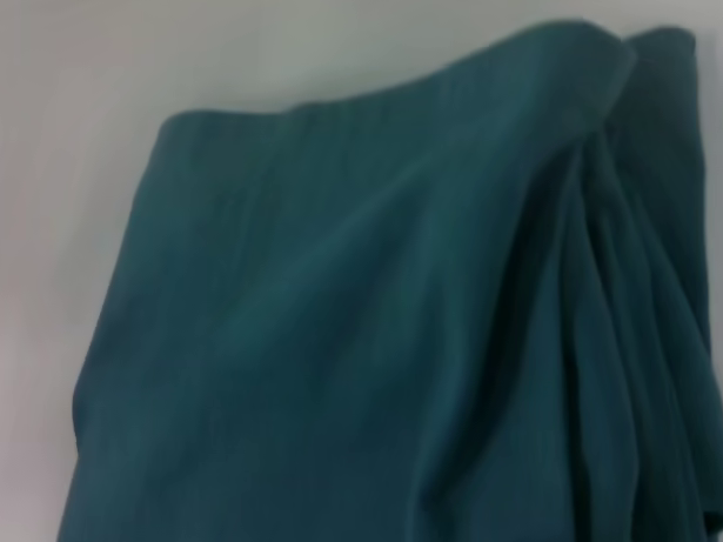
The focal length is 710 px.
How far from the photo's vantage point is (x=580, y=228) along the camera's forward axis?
9.09 inches

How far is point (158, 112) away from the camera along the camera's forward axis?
40.7 cm

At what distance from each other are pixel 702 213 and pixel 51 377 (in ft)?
1.080

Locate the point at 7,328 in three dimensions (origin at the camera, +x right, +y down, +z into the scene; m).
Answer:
(-0.208, 0.034, 0.424)

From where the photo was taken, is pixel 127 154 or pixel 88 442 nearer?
pixel 88 442

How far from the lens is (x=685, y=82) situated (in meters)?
0.254

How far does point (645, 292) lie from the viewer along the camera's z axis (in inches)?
9.03

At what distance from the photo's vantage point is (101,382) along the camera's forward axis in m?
0.309

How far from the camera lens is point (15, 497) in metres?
0.380

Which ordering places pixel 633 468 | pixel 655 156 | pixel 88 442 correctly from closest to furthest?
pixel 633 468
pixel 655 156
pixel 88 442

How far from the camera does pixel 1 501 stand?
1.264 ft

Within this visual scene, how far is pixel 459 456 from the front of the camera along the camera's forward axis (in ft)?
0.728

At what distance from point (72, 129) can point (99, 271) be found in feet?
0.353

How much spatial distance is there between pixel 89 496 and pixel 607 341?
0.216 m

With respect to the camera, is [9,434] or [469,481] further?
[9,434]

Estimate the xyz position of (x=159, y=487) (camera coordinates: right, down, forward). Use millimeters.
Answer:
(-79, 85, 281)

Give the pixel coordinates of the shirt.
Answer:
(335,345)

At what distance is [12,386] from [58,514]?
87 millimetres
